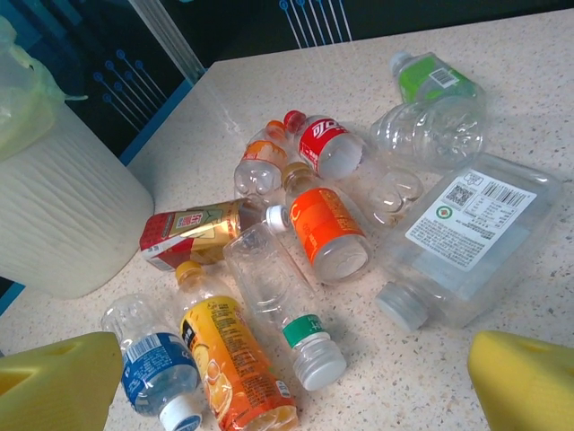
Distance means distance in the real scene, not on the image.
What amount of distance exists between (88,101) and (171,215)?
453 millimetres

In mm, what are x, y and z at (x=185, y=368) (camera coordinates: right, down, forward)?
(-96, 139, 324)

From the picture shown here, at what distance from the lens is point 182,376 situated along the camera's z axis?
322 millimetres

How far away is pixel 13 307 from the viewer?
576 millimetres

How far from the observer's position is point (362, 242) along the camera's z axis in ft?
1.046

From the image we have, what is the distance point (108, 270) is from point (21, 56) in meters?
0.282

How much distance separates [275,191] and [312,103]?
8.10 inches

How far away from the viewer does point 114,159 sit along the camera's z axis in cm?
51.7

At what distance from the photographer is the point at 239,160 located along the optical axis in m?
0.550

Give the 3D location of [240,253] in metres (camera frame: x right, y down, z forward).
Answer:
(-0.047, 0.034, 0.345)

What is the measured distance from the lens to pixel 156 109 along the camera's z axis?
2.717 ft

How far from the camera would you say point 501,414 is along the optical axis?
0.080m

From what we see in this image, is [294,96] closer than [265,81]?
Yes

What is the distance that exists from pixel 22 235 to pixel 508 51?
0.637 metres

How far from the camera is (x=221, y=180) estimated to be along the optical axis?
53.7cm

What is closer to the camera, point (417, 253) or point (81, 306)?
point (417, 253)

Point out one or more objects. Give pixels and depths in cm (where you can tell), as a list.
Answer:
- blue-labelled bottle (152, 364): 31.1 cm
- green band (302, 329)
- green-labelled bottle (430, 76): 38.5 cm
- orange-labelled bottle (327, 229): 31.8 cm
- yellow-labelled bottle (229, 368): 27.7 cm
- white label (466, 238): 27.0 cm

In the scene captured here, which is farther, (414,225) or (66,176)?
(66,176)
